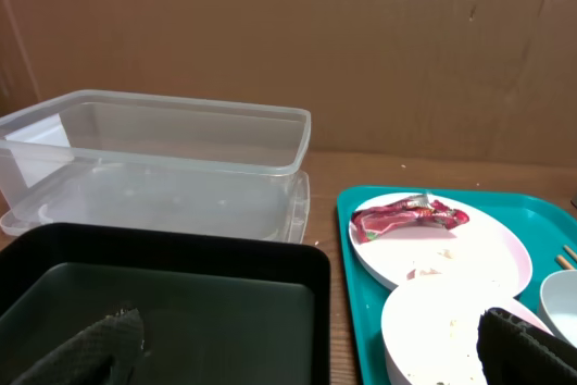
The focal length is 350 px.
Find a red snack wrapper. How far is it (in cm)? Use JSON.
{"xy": [374, 221], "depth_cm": 37.5}
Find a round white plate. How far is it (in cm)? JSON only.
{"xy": [488, 251], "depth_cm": 38.4}
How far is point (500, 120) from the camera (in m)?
0.587
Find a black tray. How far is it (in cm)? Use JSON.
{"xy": [229, 295], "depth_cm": 31.5}
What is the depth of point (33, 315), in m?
0.279
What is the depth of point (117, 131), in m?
0.489
